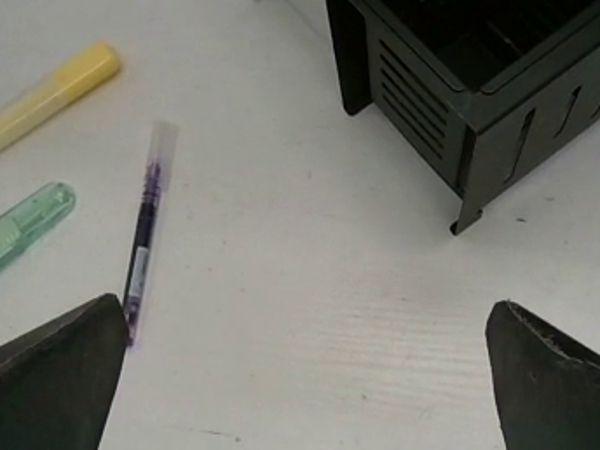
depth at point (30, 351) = 4.3 inches
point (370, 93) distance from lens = 15.7 inches
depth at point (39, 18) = 19.1 inches
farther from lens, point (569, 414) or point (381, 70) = Point (381, 70)
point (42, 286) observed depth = 16.5 inches
